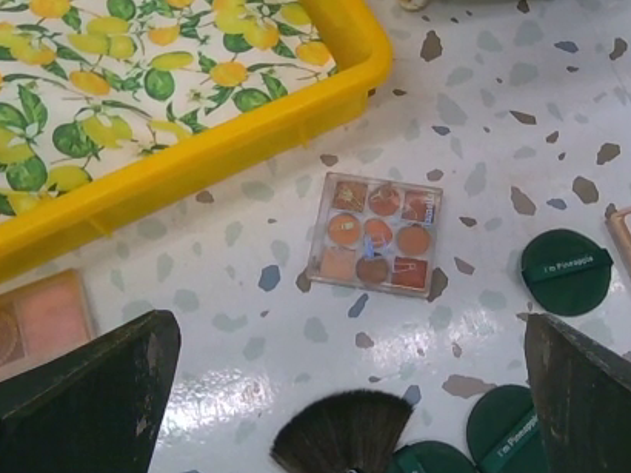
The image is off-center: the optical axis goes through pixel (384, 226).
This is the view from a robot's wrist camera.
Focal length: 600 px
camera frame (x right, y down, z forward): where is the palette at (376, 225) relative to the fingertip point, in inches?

0.1, -1.0, 8.0

